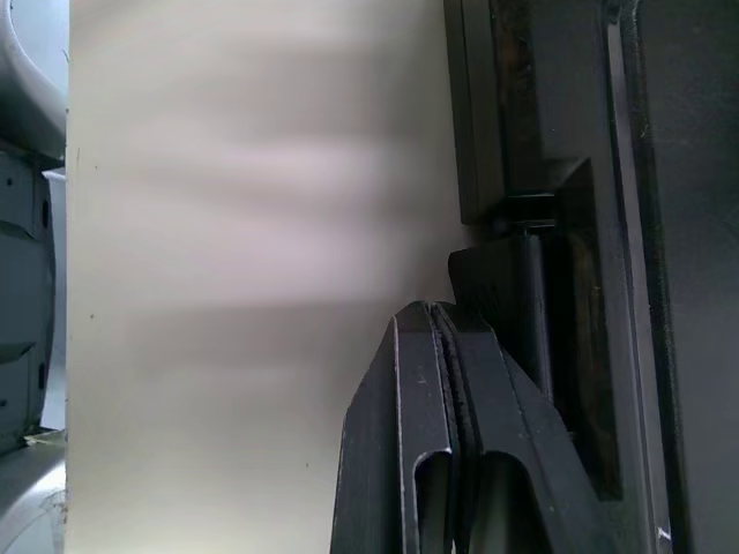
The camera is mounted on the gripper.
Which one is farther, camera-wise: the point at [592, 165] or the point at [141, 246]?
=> point at [141, 246]
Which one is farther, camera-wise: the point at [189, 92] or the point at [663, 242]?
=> point at [189, 92]
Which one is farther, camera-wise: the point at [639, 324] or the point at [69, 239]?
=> point at [69, 239]
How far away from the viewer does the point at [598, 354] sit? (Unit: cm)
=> 7.2
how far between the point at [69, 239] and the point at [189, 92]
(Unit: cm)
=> 4.3
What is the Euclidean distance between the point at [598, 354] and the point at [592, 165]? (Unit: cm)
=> 3.1
